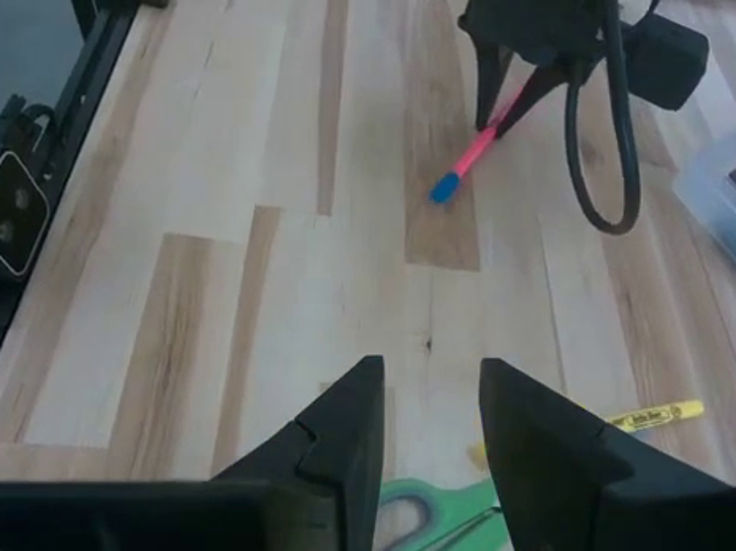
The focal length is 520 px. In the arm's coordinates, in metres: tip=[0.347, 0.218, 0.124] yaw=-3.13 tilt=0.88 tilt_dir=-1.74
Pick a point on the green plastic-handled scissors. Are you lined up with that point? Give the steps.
Green plastic-handled scissors: pixel (458, 537)
Going straight down, the gripper lands at: (339, 479)
Offset right in the picture ≈ 0.051 m
Offset up in the picture ≈ -0.024 m
Picture right, in the arm's axes = (cos(yaw), sin(yaw)) = (cos(-3.13), sin(-3.13)) = (-1.000, -0.012)
Picture up, in the arm's axes = (-sin(yaw), cos(yaw)) = (0.012, -1.000)
Move = offset right × picture right + offset up × picture up = 0.051 × (-1.000, -0.012) + (-0.024) × (0.012, -1.000) = (-0.051, 0.023) m
Goal = tip + move = (0.347, 0.218) + (-0.051, 0.023) = (0.296, 0.241) m
Length of the move = √((-0.051)² + 0.023²) = 0.056 m
Lined up (within 0.02 m)? 0.056 ≥ 0.02, so no
